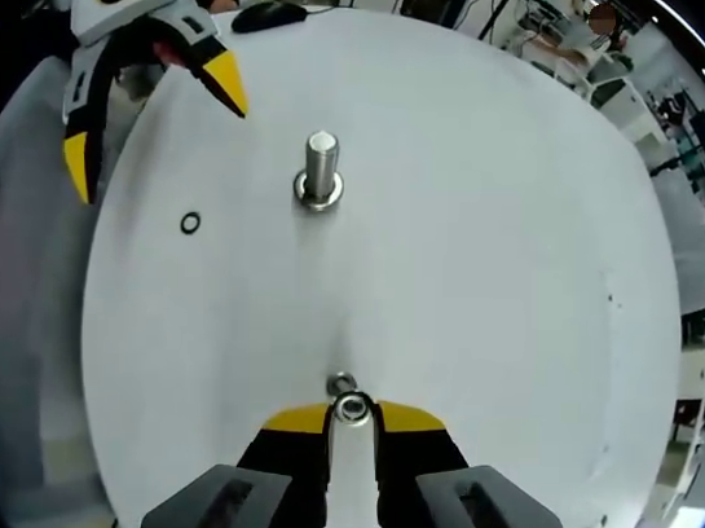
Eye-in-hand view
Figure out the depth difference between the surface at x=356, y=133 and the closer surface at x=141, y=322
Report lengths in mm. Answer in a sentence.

The surface at x=356, y=133 is farther from the camera than the surface at x=141, y=322 by 69 millimetres.

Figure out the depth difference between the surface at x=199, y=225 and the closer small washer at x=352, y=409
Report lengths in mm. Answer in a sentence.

The surface at x=199, y=225 is farther from the camera than the small washer at x=352, y=409 by 67 millimetres.

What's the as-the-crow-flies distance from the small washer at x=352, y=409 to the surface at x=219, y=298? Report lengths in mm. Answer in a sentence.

The straight-line distance between the small washer at x=352, y=409 and the surface at x=219, y=298 is 120 millimetres.

